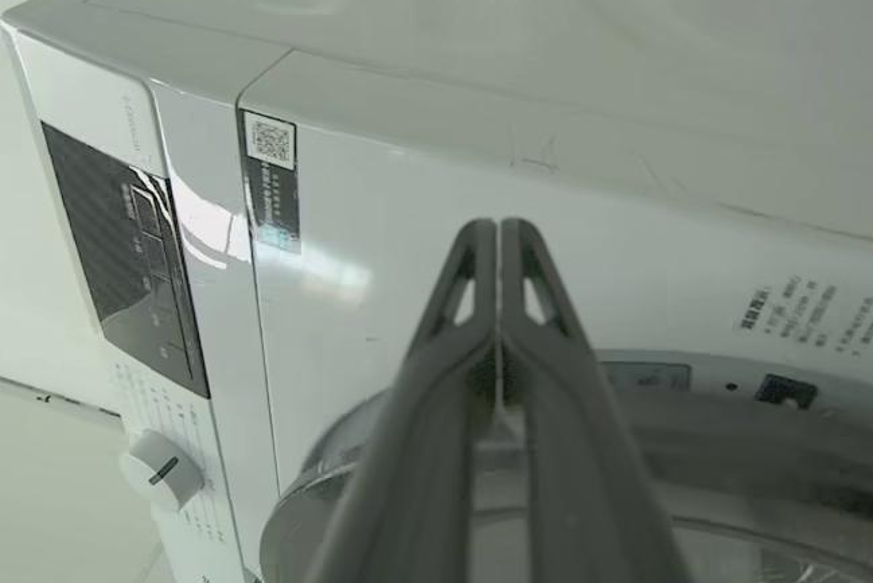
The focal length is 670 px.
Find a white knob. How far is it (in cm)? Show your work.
Location: (156, 466)
Opposite edges: (132, 443), (188, 500)
Span in the image = sqrt((188 - 132)^2 + (500 - 443)^2) = 80 px
True span: about 5.2 cm
Distance = focal length * true span / span in the image = 670 * 5.2 / 80 = 43.5 cm
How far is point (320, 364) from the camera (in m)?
0.32
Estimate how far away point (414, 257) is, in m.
0.27
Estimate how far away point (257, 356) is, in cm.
33.6
